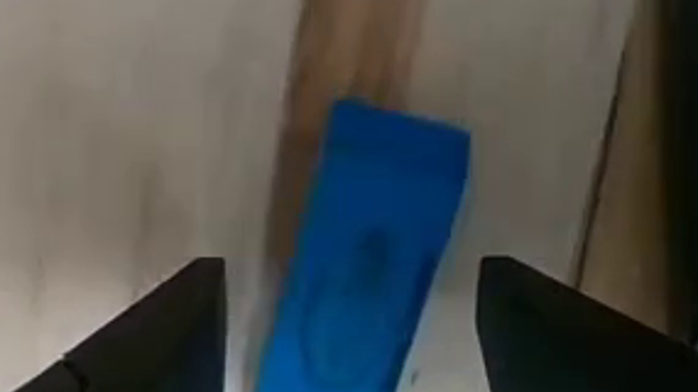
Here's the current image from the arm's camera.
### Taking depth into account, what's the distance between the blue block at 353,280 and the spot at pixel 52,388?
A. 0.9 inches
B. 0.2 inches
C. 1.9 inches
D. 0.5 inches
C

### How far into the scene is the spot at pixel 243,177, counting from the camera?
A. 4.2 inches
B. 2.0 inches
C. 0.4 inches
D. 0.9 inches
A

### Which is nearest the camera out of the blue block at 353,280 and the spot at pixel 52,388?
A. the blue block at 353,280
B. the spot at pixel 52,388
B

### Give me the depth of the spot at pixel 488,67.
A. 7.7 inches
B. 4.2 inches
B

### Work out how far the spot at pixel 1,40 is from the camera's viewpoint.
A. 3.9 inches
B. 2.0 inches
A

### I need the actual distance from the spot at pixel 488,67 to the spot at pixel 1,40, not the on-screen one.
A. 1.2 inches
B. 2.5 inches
B

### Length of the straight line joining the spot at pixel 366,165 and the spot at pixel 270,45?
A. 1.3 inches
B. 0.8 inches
B

